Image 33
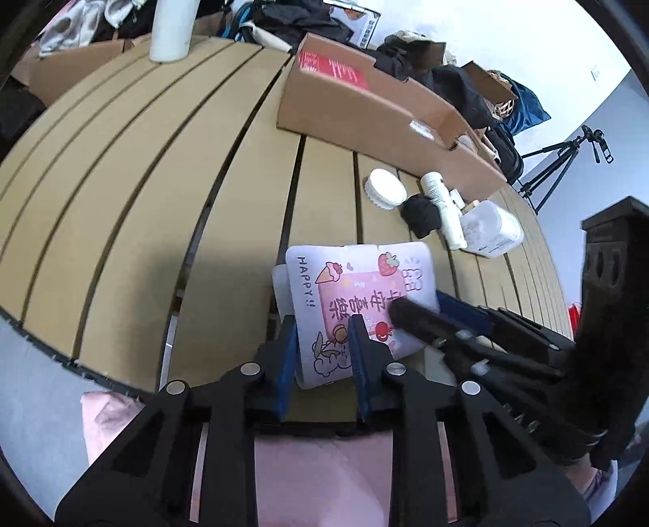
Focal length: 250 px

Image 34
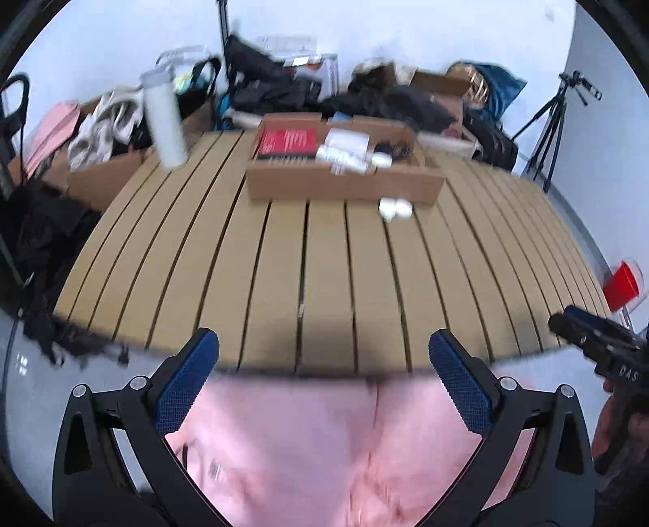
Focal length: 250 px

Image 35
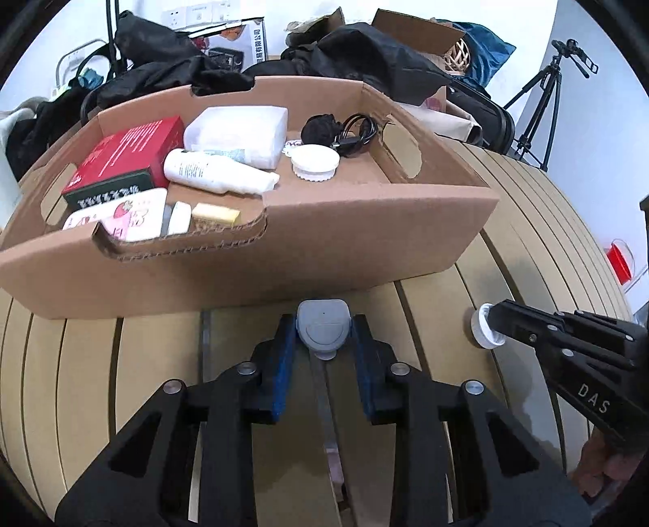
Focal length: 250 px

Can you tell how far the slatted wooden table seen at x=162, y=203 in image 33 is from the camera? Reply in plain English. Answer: Approximately 14.4 centimetres.
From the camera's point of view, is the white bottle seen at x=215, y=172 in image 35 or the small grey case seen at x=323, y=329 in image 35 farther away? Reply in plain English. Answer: The white bottle is the farther one.
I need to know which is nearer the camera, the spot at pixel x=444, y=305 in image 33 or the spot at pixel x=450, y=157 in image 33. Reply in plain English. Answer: The nearer one is the spot at pixel x=444, y=305 in image 33.
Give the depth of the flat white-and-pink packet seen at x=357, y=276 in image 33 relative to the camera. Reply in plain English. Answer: It's about 13.8 centimetres away.
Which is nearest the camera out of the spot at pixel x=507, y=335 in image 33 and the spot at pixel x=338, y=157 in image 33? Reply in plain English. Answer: The spot at pixel x=507, y=335 in image 33, by the look of it.
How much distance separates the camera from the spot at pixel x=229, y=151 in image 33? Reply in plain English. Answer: I'd estimate 18.8 centimetres.
